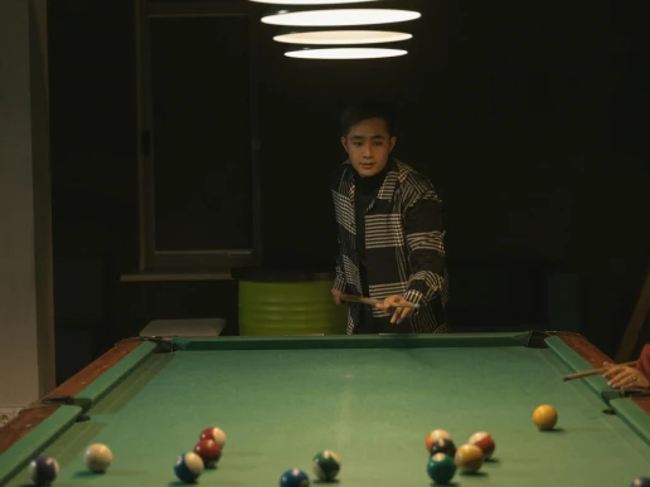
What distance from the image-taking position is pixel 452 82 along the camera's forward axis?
6986mm

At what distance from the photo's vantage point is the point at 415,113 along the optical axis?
700 centimetres

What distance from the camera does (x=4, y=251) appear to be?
5151 millimetres

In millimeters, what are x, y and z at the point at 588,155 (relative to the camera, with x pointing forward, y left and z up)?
(7065, -1472, 492)

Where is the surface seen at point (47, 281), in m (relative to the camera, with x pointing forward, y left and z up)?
(5.27, 1.14, -0.15)

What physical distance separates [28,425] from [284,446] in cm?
56

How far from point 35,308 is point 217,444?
9.31 ft

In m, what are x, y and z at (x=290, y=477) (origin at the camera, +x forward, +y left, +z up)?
(2.19, 0.06, -0.40)

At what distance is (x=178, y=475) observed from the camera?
7.72ft

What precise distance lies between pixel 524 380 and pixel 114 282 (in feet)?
13.4

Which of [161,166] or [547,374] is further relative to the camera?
[161,166]

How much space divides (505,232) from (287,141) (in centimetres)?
131

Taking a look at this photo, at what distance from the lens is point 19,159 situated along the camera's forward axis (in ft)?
16.8

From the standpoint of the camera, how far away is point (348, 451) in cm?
258

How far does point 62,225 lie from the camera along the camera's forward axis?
708 cm

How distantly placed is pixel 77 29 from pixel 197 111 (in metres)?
0.78

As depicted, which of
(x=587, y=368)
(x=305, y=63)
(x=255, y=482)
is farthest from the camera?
(x=305, y=63)

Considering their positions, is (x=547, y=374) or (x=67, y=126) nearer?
(x=547, y=374)

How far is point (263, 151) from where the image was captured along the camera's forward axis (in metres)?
7.01

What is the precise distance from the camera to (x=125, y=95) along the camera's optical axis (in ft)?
23.0

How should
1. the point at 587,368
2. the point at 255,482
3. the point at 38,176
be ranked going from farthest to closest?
the point at 38,176, the point at 587,368, the point at 255,482

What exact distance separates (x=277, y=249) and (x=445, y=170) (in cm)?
102

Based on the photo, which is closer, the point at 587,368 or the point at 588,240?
the point at 587,368
